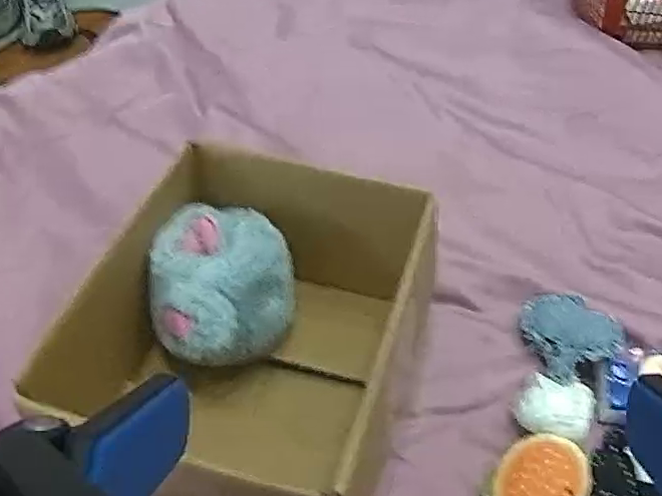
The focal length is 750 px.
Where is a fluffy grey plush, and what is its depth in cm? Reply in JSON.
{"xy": [219, 285], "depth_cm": 37.5}
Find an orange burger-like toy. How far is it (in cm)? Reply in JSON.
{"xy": [538, 485], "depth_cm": 35.6}
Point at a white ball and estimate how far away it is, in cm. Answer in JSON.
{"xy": [553, 405], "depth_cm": 38.6}
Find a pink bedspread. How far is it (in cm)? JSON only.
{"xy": [621, 159], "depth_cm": 59.8}
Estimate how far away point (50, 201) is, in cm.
48.4
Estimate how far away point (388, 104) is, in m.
0.60
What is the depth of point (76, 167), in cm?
50.4
